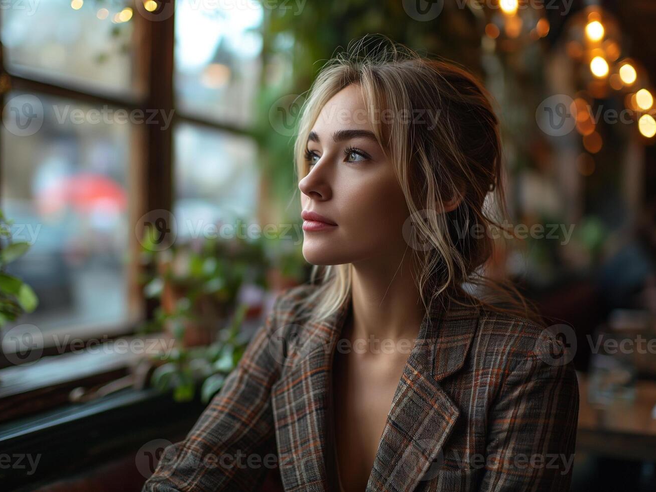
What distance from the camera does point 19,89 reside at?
1858 millimetres

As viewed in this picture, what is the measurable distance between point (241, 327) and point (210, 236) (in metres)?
0.40

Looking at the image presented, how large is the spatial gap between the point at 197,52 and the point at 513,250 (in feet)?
10.3

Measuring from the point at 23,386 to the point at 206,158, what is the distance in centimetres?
142

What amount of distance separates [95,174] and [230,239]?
558 mm

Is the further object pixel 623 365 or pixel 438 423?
pixel 623 365

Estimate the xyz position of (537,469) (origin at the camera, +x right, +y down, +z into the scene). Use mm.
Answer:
(382, 409, 1133)

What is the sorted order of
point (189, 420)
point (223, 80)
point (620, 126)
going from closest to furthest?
point (189, 420)
point (223, 80)
point (620, 126)

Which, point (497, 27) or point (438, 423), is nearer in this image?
point (438, 423)

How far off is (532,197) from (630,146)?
2875mm

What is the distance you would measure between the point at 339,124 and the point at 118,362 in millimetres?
1130

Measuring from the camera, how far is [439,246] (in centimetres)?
137

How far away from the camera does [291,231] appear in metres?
2.79

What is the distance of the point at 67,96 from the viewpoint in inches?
79.6

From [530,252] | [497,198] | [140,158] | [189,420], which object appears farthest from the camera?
[530,252]

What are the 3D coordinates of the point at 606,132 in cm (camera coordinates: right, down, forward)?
(378, -155, 845)

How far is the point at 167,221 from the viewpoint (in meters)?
2.47

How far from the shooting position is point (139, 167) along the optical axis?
93.5 inches

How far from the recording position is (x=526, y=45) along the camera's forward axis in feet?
15.3

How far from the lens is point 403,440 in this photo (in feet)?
4.21

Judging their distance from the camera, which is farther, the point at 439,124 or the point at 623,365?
the point at 623,365

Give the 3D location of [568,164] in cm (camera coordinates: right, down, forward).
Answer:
(330, -111, 853)

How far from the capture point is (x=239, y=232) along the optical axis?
2.32 metres
